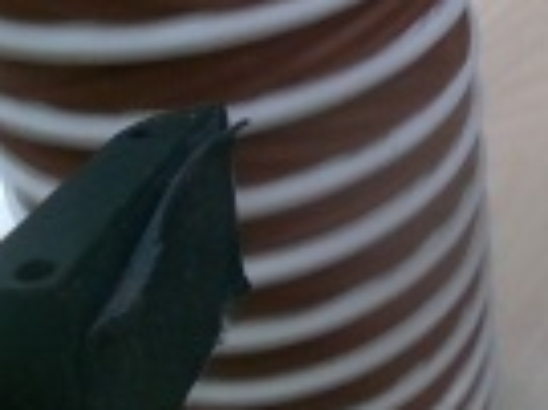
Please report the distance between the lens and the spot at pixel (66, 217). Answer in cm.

7.9 cm

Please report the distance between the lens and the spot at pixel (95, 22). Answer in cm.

11.5 cm

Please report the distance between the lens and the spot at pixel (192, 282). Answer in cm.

8.9 cm

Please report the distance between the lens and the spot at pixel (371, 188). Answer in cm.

13.6 cm

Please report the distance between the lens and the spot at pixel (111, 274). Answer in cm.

7.7 cm

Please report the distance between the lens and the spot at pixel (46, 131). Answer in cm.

12.0 cm

